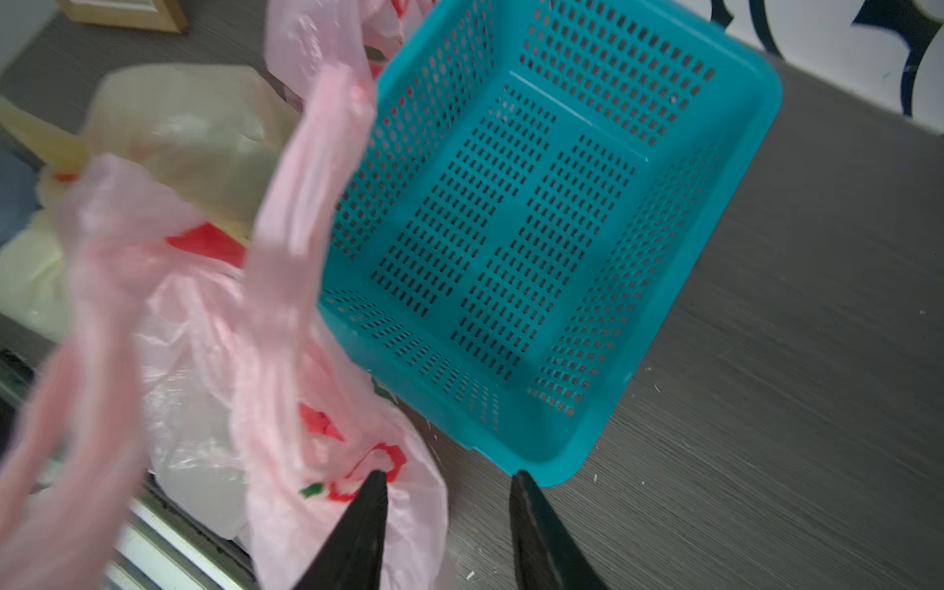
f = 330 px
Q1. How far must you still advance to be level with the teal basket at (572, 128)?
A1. The teal basket at (572, 128) is 32 cm ahead.

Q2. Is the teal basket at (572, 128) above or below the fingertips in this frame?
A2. In the frame, the teal basket at (572, 128) is above the fingertips.

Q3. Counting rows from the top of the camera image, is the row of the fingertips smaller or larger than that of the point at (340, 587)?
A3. The row number is smaller for the fingertips.

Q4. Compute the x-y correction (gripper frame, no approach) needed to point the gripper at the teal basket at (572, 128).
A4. Shift 11 cm right and 8 cm up.

